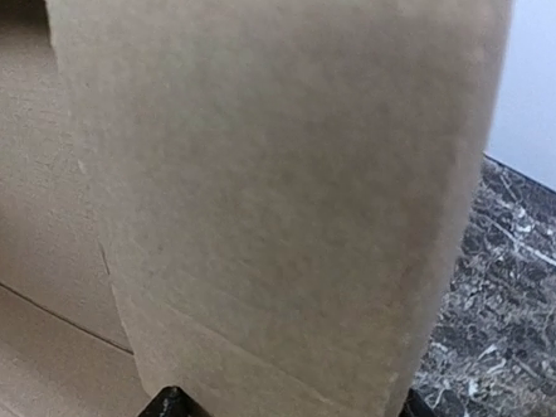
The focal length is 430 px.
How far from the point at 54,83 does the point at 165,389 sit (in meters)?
0.110

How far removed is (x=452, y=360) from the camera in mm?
329

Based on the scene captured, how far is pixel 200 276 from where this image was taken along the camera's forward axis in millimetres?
70

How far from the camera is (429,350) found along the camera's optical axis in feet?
1.095

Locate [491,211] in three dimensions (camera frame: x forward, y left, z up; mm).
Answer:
(457, -246, -5)

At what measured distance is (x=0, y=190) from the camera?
177 mm

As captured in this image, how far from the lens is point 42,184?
16.0 centimetres

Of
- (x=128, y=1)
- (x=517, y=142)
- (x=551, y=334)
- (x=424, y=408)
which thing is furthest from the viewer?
(x=517, y=142)

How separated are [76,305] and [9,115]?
0.094m

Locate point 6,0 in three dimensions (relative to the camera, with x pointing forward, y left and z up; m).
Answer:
(0.127, 0.103, 0.077)

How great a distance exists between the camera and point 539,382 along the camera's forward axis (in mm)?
318

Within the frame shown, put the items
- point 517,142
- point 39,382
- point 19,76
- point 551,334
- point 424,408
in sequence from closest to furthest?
point 424,408
point 19,76
point 39,382
point 551,334
point 517,142

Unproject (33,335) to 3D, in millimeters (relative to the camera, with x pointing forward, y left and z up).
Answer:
(194, 127, -67)

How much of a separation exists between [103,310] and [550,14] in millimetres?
532

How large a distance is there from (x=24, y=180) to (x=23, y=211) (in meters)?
0.018

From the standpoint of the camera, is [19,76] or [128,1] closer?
[128,1]

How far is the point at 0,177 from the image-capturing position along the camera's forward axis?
17.2 centimetres

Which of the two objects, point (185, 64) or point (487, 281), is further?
point (487, 281)

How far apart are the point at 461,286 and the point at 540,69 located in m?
0.296

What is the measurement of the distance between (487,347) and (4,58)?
40.0cm

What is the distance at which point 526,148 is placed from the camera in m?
0.517

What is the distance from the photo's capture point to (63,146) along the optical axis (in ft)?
0.478

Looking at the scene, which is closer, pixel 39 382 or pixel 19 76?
pixel 19 76
